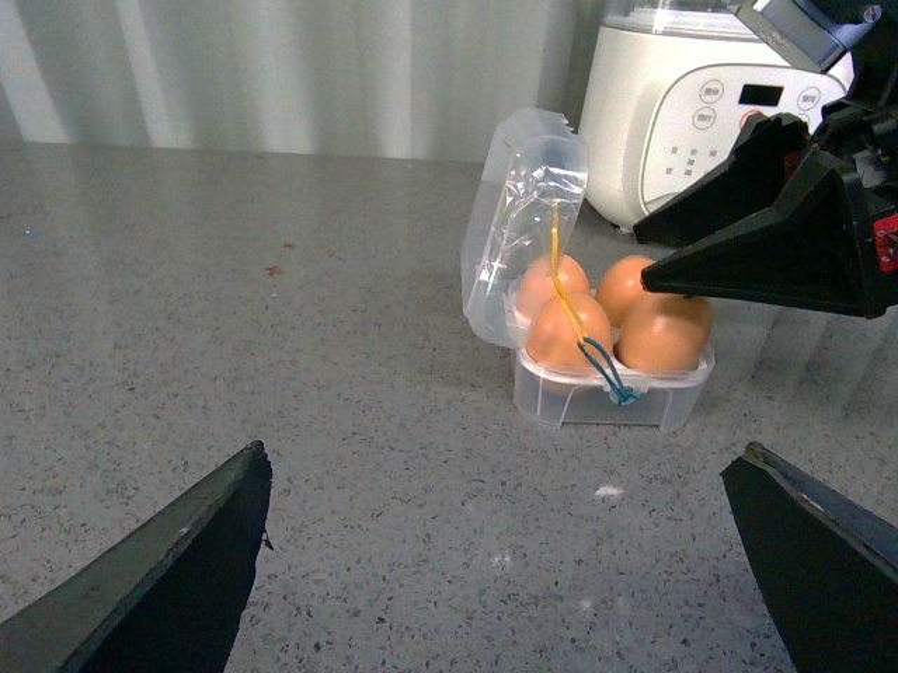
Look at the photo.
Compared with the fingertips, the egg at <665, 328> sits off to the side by 9.4 cm to the right.
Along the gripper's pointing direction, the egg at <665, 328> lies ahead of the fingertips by 15.4 cm.
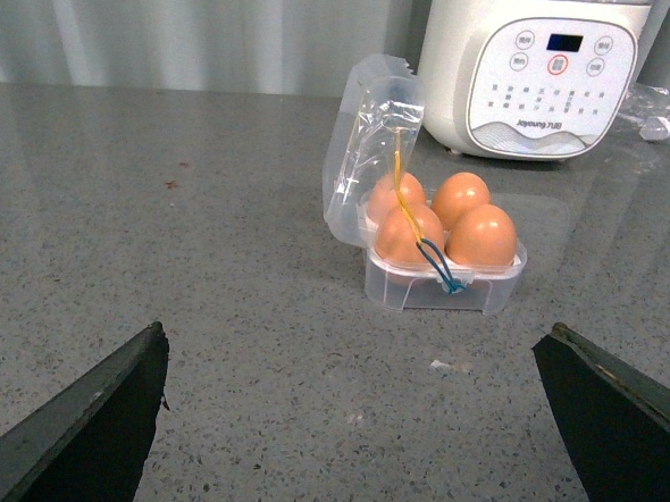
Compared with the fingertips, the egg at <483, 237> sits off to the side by 9.2 cm to the right.
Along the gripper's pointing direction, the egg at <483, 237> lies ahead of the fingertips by 15.5 cm.
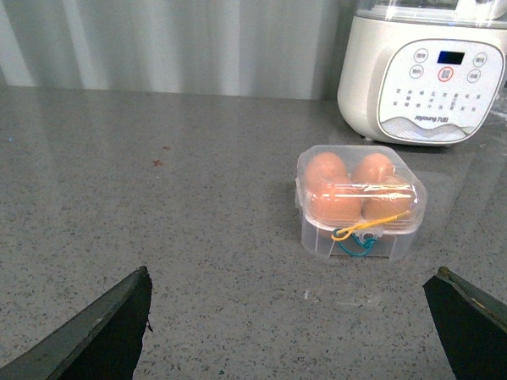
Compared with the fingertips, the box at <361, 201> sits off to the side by 7.3 cm to the right.
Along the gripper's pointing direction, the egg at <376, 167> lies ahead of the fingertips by 20.6 cm.
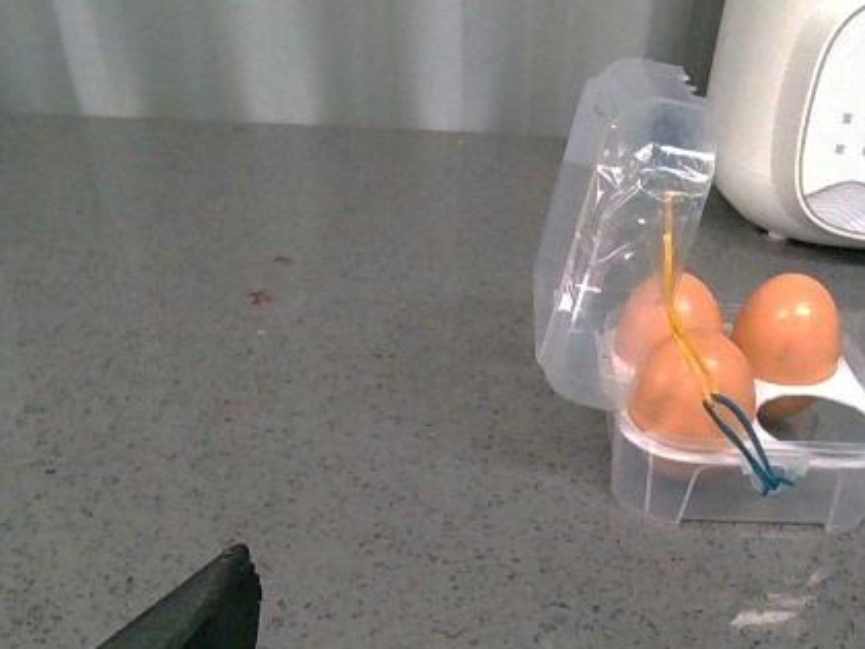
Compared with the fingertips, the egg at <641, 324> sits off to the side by 3.4 cm to the right.
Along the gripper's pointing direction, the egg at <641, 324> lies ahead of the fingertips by 18.3 cm.
